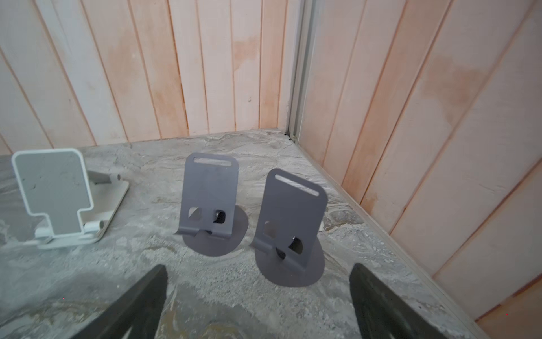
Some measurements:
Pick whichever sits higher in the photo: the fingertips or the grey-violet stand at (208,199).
In the photo, the grey-violet stand at (208,199) appears higher than the fingertips.
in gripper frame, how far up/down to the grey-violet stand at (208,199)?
You'd move 33 millimeters down.
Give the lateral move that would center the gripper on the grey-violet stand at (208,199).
Something like 50 millimeters left.
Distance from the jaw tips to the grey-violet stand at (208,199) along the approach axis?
Close to 104 millimeters.
